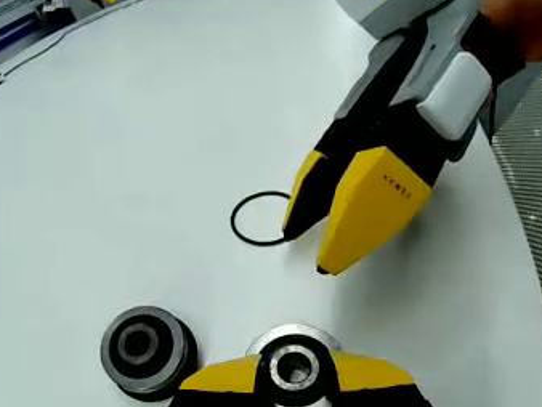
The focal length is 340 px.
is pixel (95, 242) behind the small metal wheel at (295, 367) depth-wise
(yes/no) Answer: yes
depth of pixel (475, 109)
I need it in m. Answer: 0.107
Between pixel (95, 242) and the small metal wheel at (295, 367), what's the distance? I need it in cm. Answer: 14.9
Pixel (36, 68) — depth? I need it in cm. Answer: 57.8
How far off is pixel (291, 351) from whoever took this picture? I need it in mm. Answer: 123
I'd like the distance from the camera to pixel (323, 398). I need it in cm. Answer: 11.0
